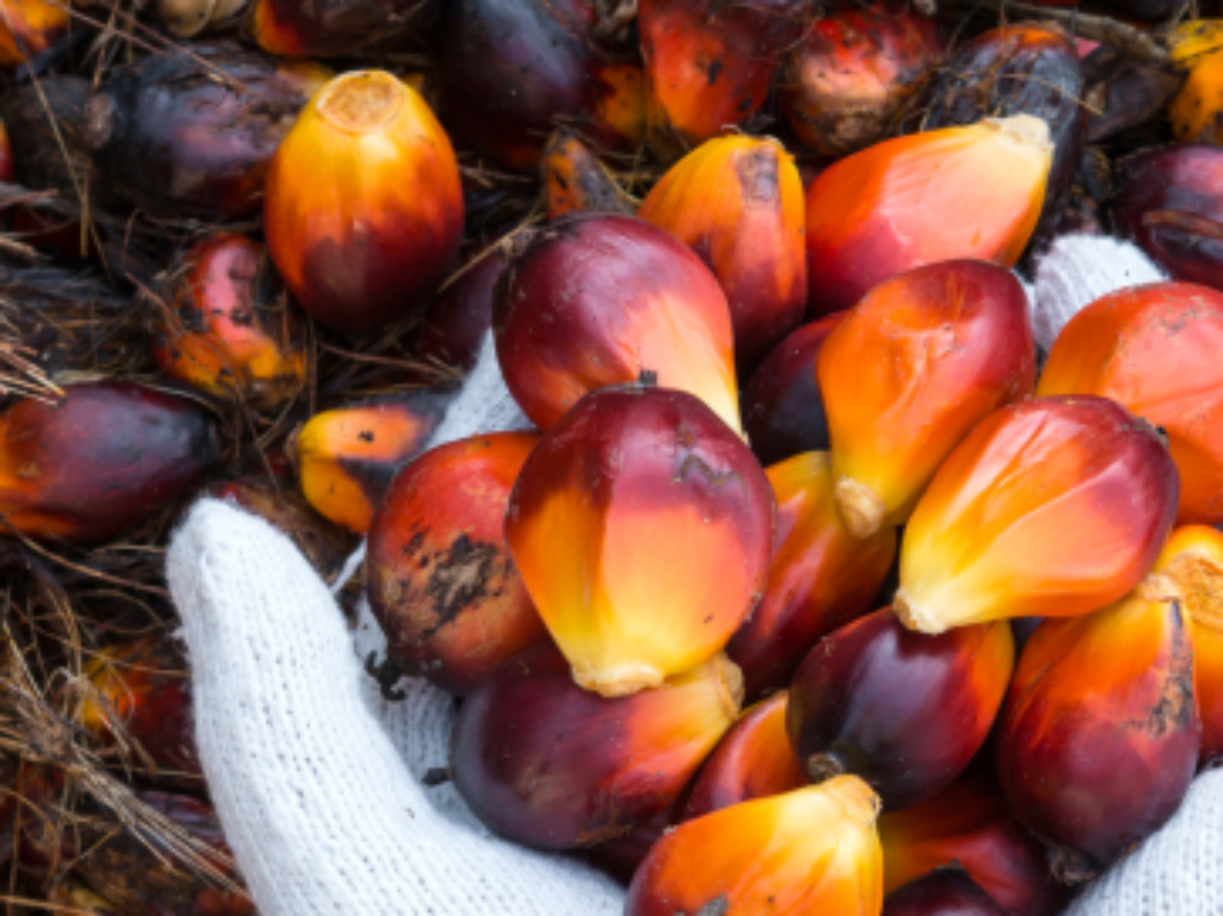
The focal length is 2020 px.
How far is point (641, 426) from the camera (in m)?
0.216
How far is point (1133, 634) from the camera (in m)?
0.224
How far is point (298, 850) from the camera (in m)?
0.245
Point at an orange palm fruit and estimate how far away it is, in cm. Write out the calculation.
Location: (1103, 729)
Opposite edges: (1062, 880), (1150, 574)
Size in the image = √((1150 - 1062)² + (880 - 574)²) = 318 px
True size ≈ 3.6 cm
Depth = focal length · true size / size in the image = 2020 · 3.6 / 318 = 22.9 cm
